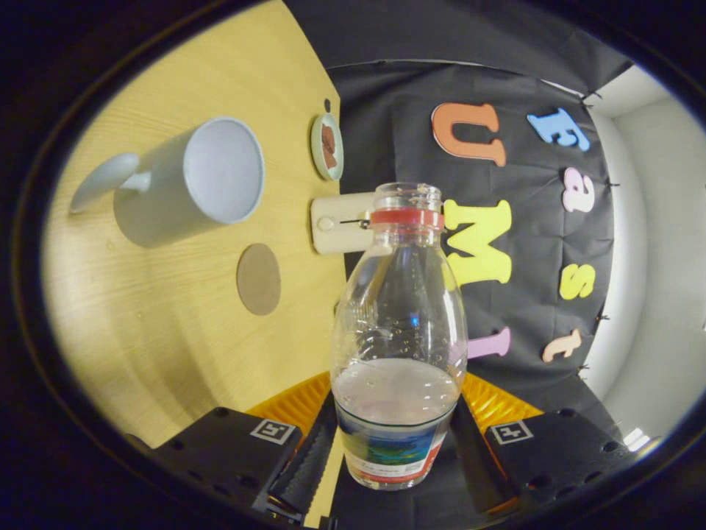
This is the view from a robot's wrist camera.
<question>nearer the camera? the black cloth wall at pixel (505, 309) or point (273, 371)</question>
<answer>point (273, 371)</answer>
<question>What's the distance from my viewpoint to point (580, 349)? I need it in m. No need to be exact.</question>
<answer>0.87</answer>
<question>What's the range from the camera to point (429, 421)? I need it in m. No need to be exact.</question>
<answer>0.08</answer>
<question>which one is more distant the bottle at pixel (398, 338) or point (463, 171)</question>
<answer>point (463, 171)</answer>
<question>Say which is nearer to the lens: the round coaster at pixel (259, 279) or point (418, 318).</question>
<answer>point (418, 318)</answer>
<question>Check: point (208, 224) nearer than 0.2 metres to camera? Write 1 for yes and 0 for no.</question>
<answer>1</answer>
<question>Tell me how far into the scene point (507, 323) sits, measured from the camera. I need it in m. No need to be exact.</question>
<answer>0.86</answer>
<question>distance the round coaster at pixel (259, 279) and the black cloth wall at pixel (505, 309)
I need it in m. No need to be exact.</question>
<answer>0.94</answer>
